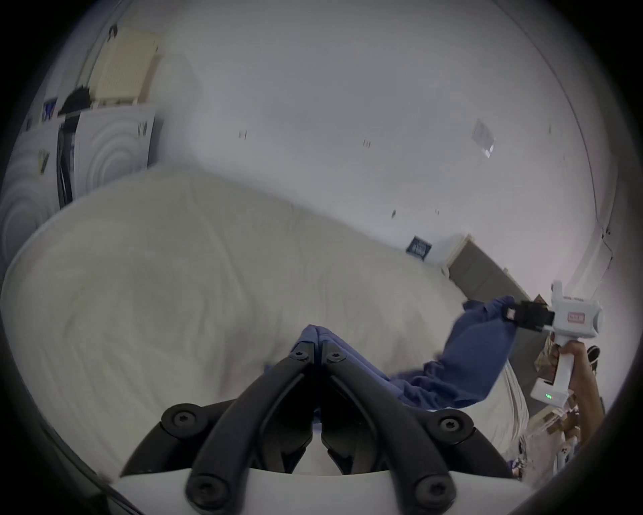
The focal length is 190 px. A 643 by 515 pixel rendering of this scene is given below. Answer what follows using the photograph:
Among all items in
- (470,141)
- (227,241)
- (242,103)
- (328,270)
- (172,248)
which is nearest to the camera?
(172,248)

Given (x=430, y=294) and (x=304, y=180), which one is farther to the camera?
(x=304, y=180)

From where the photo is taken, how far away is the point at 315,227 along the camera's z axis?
2.786 feet

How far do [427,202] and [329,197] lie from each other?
2.013ft

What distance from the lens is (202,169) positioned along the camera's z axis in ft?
2.908

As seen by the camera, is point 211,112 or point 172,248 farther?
point 211,112

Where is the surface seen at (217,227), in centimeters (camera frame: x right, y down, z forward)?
(-32.3, -9.6, 53.2)

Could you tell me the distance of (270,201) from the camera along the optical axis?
0.862 m

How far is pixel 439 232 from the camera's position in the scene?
3.757ft

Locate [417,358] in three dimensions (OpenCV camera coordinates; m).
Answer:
(0.267, 0.281, 0.445)

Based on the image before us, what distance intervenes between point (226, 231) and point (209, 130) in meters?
0.776

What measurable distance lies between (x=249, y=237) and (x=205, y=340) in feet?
1.168

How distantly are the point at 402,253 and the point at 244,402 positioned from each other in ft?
3.834

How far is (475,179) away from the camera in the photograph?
0.931m

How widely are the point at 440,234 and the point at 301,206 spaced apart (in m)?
0.949

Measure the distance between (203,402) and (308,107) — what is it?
1.150 metres

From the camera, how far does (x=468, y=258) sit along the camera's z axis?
1030mm

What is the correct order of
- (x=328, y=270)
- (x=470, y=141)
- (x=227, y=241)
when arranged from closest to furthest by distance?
(x=227, y=241), (x=328, y=270), (x=470, y=141)

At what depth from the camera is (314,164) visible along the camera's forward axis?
0.939 metres

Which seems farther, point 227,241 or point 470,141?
point 470,141

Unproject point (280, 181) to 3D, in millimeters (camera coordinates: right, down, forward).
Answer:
(-231, -427, 983)

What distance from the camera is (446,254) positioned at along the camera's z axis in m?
1.232

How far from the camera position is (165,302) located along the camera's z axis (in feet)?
0.929
